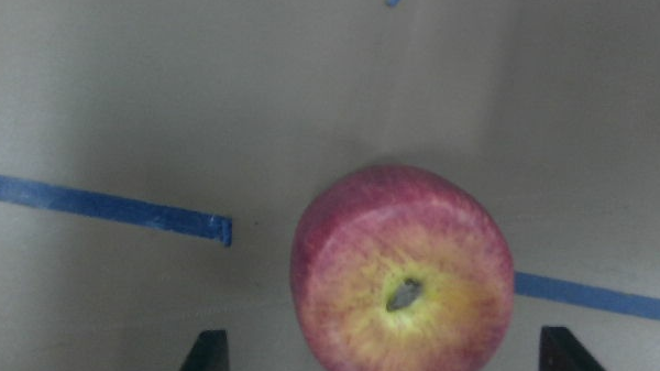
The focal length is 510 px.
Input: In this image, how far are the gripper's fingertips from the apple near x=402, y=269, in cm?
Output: Roughly 2.9 centimeters.
